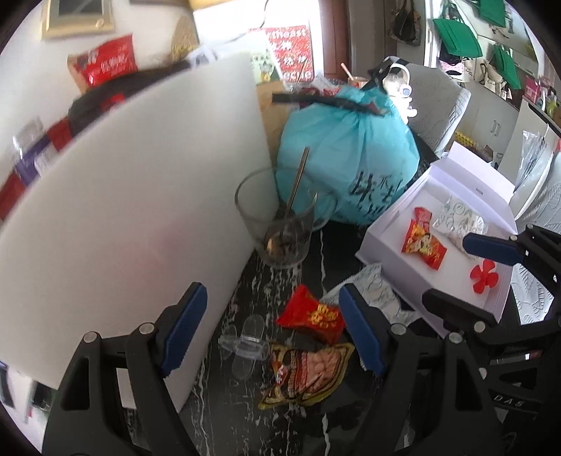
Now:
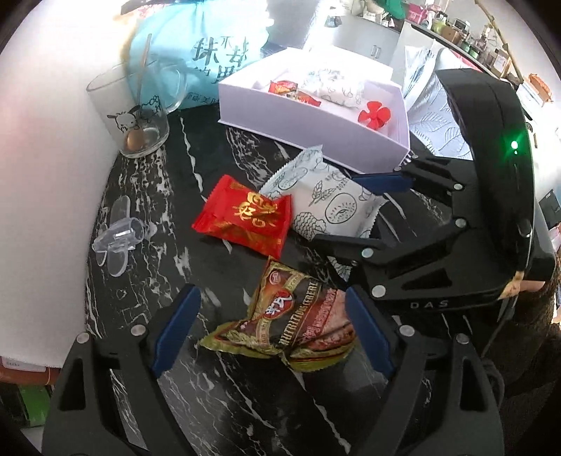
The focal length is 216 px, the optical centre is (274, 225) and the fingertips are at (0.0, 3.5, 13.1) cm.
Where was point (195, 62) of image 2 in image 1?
[350, 197]
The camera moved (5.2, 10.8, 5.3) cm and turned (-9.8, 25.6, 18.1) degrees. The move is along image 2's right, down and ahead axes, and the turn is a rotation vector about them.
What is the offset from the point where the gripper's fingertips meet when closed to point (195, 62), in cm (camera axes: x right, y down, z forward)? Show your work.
In image 1: (350, 197)
Lens distortion: too large to triangulate
Depth by eye ≈ 18.9 cm
Right of the camera ≈ -9.3 cm
Down from the camera ≈ -19.2 cm
Offset = (right, down, depth) − fingertips = (-9.3, -19.2, 18.9) − (0.0, 3.5, 13.1) = (-9.3, -22.7, 5.8) cm
Between the fingers? no
